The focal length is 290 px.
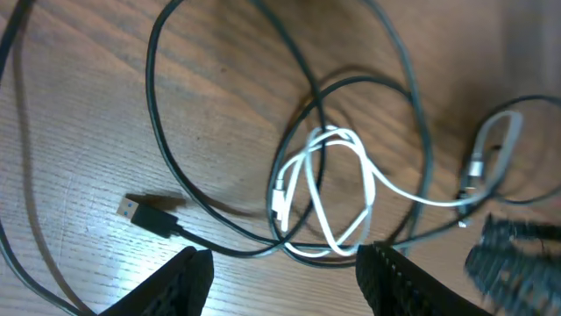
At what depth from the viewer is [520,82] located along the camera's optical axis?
0.28 meters

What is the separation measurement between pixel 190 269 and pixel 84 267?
0.17 m

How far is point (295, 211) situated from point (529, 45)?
10.78 inches

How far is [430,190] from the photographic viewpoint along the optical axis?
269 mm

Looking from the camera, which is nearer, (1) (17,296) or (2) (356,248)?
(1) (17,296)

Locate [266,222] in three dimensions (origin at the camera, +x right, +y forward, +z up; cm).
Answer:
(-1.3, 22.8, -5.1)

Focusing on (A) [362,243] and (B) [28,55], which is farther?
(A) [362,243]

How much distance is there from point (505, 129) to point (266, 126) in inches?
9.62

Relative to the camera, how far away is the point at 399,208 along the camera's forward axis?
263 millimetres

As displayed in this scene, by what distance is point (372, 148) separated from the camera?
24.3 centimetres

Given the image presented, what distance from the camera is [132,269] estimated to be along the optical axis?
20.6 centimetres

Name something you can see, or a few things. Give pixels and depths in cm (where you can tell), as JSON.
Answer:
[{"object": "white cable", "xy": [280, 195]}, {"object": "table", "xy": [79, 132], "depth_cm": 18.0}]

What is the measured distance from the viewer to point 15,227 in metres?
0.18

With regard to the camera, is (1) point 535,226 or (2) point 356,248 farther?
(2) point 356,248

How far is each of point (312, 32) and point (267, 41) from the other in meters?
0.04

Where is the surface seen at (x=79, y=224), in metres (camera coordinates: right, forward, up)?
(-0.137, 0.190, -0.044)

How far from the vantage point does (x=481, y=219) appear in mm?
296

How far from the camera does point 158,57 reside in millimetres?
184
